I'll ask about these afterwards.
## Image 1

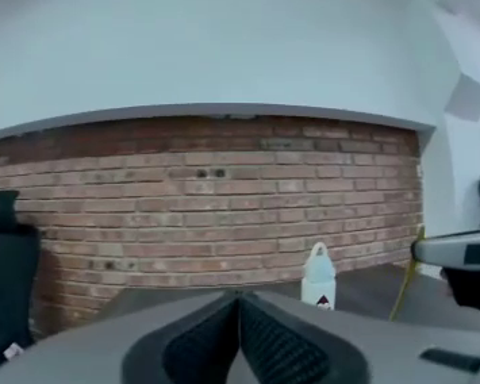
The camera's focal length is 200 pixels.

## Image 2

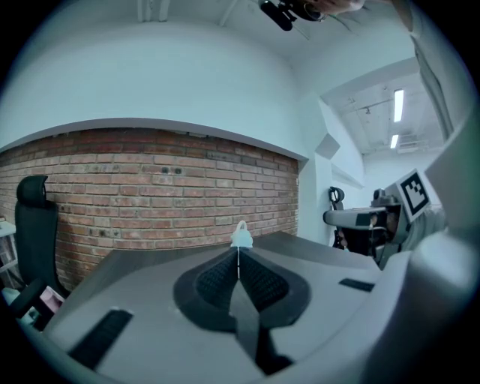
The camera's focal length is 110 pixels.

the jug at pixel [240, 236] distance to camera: 38 cm.
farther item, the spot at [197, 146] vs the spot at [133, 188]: The spot at [197, 146].
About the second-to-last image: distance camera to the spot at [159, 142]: 76 cm.
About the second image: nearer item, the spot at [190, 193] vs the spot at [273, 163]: The spot at [190, 193].
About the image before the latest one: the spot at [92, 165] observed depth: 72 cm.
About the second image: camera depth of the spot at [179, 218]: 58 cm.
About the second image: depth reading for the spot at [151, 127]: 46 cm.
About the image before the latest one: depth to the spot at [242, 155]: 79 cm.
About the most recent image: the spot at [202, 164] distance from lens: 64 cm.
